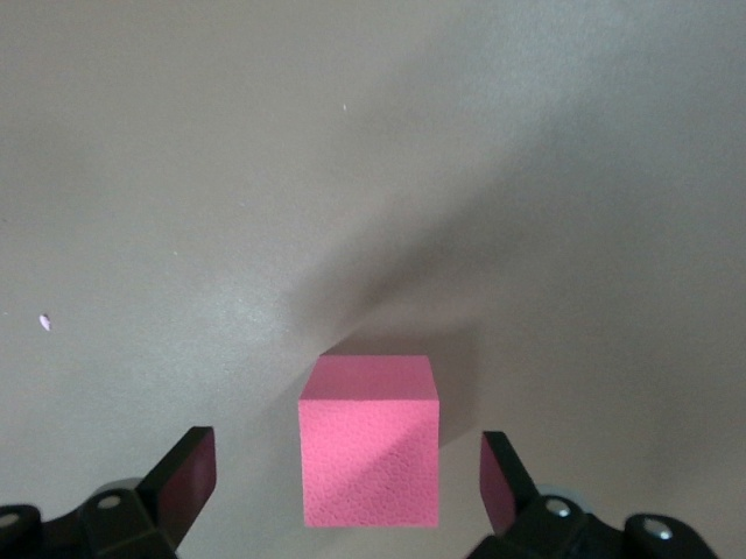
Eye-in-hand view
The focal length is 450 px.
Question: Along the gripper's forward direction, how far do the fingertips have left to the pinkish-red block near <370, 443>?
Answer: 2.8 cm

